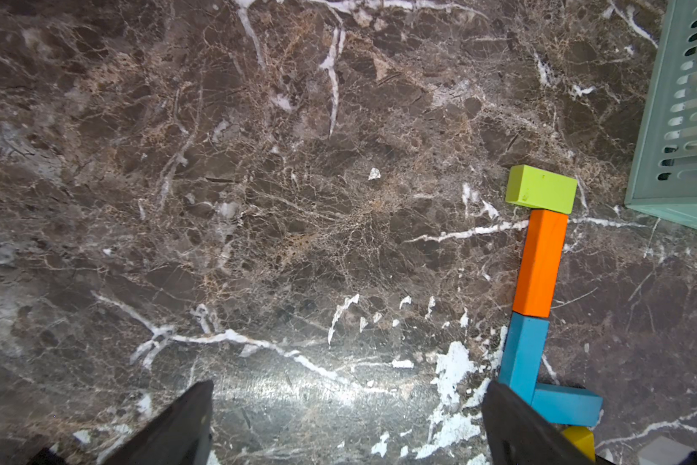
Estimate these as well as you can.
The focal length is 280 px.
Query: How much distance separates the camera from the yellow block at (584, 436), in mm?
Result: 285 mm
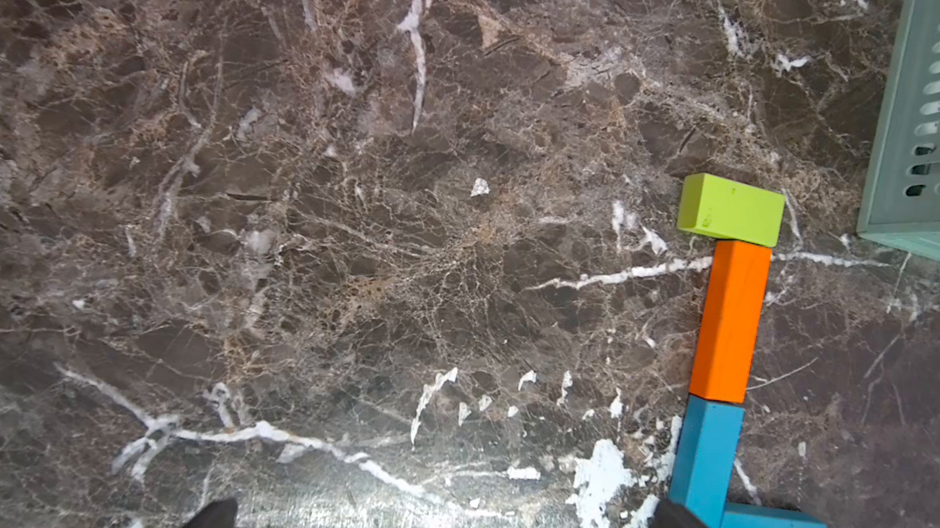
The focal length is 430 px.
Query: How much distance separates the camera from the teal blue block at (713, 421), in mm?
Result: 259 mm
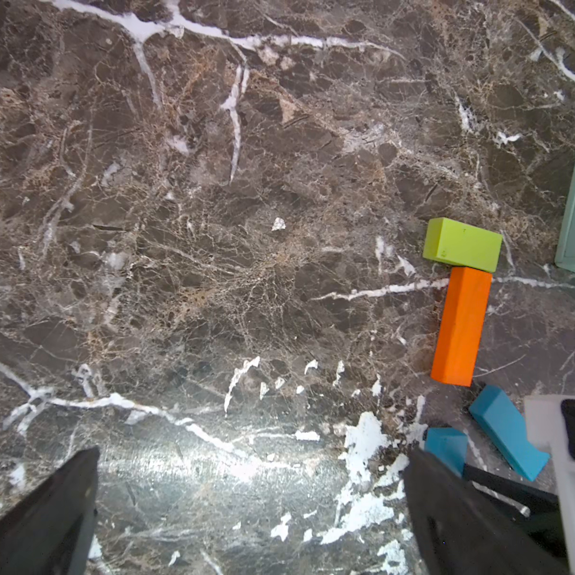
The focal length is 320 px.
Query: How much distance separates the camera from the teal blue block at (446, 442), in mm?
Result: 262 mm
